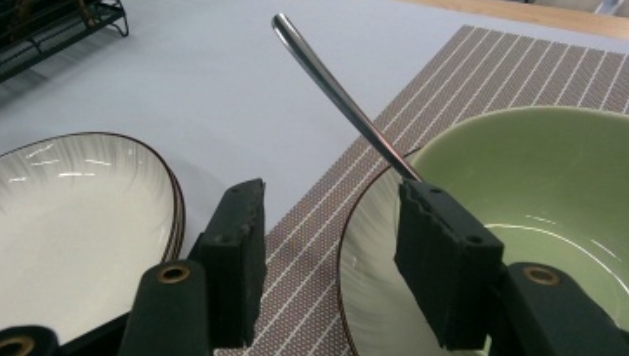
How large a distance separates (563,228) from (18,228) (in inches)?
12.43

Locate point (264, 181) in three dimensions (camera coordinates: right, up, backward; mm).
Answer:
(-34, -2, -256)

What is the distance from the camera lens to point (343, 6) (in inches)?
16.52

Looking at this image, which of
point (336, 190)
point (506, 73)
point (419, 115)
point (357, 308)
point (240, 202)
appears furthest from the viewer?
point (506, 73)

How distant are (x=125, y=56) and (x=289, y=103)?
0.711 feet

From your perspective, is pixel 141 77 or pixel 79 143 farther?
pixel 141 77

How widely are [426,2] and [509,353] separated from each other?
1.454ft

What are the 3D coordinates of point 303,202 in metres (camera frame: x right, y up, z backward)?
(-0.008, -0.016, -0.240)

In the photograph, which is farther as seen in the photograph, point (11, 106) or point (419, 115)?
point (11, 106)

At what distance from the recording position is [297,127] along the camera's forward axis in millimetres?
290

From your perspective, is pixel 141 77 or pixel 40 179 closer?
pixel 40 179

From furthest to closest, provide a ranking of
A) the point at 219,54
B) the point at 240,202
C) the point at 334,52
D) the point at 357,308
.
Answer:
the point at 219,54
the point at 334,52
the point at 357,308
the point at 240,202

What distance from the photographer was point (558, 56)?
1.022 feet

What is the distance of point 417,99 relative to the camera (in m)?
0.295

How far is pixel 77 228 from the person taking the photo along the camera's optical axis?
0.755 ft

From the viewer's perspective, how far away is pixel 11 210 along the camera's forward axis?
0.790 feet

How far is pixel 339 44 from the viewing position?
14.39 inches

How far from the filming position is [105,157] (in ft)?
0.821

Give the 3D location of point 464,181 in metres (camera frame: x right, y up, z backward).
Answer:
(0.068, -0.002, -0.174)

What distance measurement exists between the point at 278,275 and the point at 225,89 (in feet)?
0.644

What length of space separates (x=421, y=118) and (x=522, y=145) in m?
0.115

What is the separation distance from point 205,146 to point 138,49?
0.204m

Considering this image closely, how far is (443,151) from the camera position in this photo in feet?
0.528
